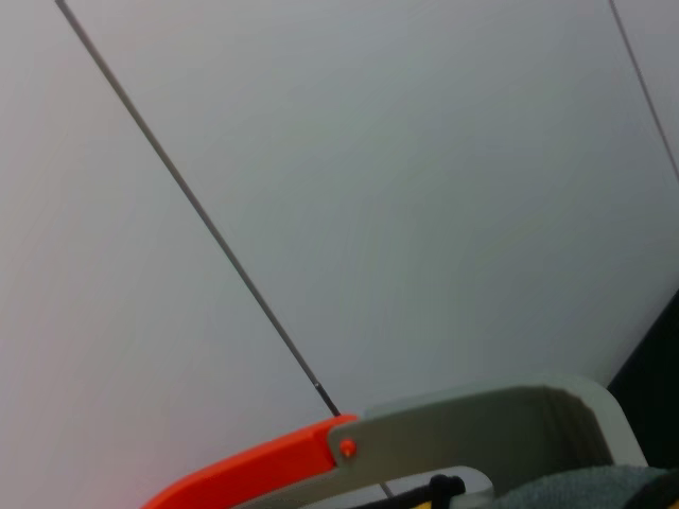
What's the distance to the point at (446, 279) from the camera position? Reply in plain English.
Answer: The point at (446, 279) has a depth from the camera of 424 mm.
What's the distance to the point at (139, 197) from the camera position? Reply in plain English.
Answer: The point at (139, 197) has a depth from the camera of 316 mm.
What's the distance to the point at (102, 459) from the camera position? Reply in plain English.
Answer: The point at (102, 459) has a depth from the camera of 299 mm.
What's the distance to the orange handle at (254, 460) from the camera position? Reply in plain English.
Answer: The orange handle at (254, 460) has a depth from the camera of 289 mm.
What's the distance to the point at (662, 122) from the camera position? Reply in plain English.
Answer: The point at (662, 122) has a depth from the camera of 563 mm.
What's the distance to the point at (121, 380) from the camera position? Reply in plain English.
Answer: The point at (121, 380) has a depth from the camera of 306 mm.
